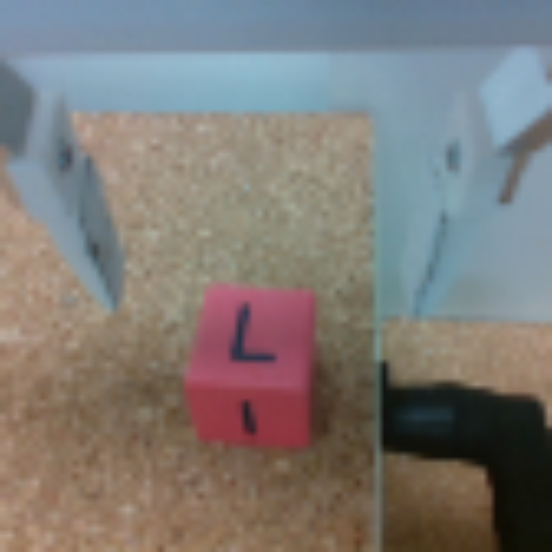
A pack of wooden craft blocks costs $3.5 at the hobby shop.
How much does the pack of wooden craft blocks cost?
The pack of wooden craft blocks costs $3.5.
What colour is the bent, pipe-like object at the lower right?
Black
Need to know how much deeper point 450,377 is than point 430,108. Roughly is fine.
11cm farther.
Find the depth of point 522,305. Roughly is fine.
Somewhere near 48cm.
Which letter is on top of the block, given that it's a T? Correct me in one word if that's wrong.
L
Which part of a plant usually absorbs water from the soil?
The roots usually absorb water from the soil.
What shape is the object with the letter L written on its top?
A cube
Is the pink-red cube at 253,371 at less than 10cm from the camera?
no
